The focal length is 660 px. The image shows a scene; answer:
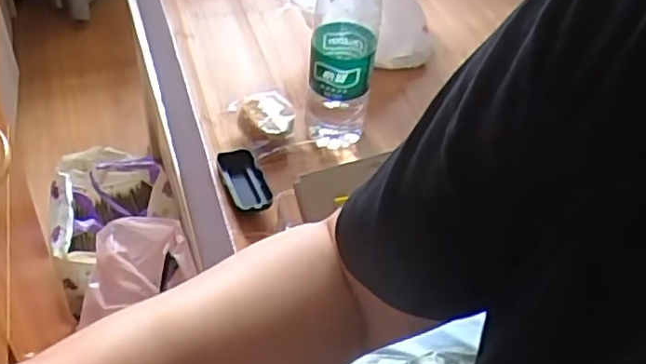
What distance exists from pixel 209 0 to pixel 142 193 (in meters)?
0.392

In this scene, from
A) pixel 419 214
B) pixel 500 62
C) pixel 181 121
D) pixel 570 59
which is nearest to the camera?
pixel 570 59

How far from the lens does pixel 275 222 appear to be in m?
0.844

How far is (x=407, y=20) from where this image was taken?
110.2 cm

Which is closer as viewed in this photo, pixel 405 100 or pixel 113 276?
pixel 113 276

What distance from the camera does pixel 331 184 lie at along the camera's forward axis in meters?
0.805

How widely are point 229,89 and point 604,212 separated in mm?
945

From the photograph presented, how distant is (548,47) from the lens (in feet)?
0.916

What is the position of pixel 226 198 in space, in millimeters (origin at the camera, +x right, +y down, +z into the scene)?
(-126, 22, 854)

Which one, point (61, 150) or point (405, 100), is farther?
point (61, 150)

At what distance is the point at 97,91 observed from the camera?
5.194 feet

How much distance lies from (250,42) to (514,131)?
3.063 ft

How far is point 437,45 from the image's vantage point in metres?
1.122

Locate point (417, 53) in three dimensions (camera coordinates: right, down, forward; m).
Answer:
(0.152, -0.210, 1.108)

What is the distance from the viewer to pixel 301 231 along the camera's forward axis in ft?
1.434

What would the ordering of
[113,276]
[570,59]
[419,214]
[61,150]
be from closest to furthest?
[570,59] → [419,214] → [113,276] → [61,150]

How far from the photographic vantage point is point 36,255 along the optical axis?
3.191ft

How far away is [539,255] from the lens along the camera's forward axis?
0.299m

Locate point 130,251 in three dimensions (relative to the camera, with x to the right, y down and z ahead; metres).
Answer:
(-0.285, 0.104, 0.957)

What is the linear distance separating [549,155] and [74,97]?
1.473m

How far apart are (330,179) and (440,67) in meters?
0.418

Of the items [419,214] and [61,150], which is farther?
[61,150]

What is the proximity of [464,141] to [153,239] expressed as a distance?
733 millimetres
